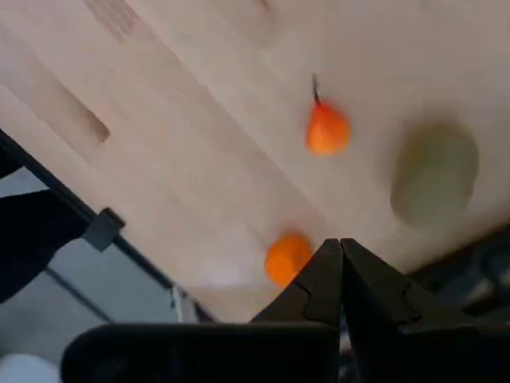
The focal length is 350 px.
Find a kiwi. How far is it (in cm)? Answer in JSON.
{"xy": [437, 169], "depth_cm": 20.7}
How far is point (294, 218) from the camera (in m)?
0.293
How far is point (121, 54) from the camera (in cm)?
26.0
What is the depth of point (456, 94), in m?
0.218
